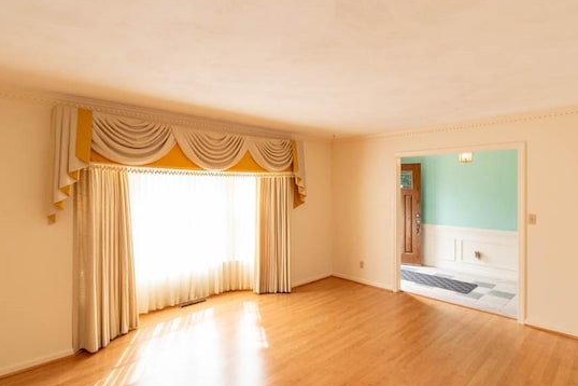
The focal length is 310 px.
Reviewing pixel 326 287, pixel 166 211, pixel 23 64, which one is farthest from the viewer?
pixel 326 287

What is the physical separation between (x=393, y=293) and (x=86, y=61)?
15.0 ft

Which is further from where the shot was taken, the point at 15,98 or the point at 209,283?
the point at 209,283

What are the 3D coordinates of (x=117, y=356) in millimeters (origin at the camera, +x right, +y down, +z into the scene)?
(-1618, 1554, 3069)

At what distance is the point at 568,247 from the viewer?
10.4 feet

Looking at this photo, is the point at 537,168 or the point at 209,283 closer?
the point at 537,168

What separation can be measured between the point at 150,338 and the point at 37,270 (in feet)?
4.11

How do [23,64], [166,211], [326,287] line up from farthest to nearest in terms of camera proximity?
[326,287]
[166,211]
[23,64]

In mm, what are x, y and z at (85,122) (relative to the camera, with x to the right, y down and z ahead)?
(-1935, -676, 3083)

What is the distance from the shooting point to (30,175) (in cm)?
296

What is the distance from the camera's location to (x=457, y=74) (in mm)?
2281

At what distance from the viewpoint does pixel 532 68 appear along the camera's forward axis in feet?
6.96

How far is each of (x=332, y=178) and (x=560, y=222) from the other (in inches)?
131

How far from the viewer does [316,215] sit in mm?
5459

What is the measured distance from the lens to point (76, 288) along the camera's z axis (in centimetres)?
319

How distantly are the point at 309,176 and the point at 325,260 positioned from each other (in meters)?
1.57

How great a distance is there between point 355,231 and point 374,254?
1.71ft

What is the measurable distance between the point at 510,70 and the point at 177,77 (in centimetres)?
253

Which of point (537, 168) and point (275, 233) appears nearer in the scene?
point (537, 168)

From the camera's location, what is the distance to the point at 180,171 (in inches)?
155

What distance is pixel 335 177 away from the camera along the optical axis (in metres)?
5.61

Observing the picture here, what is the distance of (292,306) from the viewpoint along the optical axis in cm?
422

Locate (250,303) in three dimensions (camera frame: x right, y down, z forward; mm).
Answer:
(-523, 1531, 4345)
